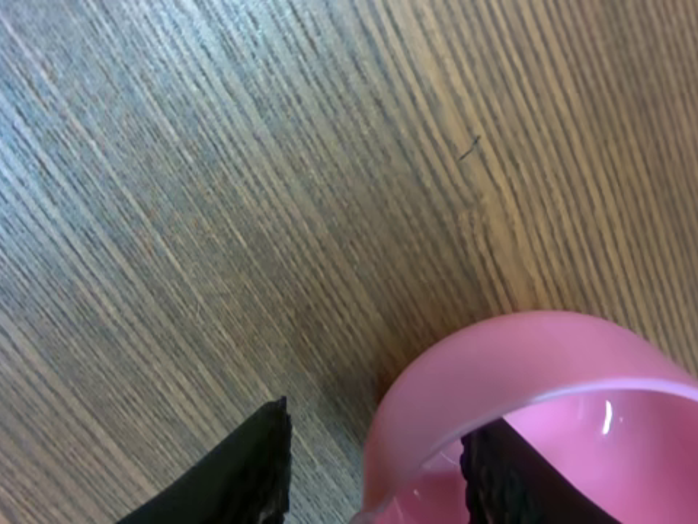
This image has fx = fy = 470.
Is the pink plastic scoop seen at [559, 366] nearer to the camera than the surface at [140, 82], or the other way round?
the pink plastic scoop seen at [559, 366]

Is the surface at [45, 443] further back in the scene than the surface at [531, 450]? (yes/no)
yes

depth check: the surface at [589, 205] beyond the surface at [384, 470]? (yes/no)
yes

I need to know: is the surface at [396, 58] over 40 mm from the camera? (yes/no)
yes

i need the depth for the surface at [525, 421]
I need it in mm.
109 mm

How far is it from the pink plastic scoop seen at [559, 366] over to the surface at [525, 421], in mm?
45 mm

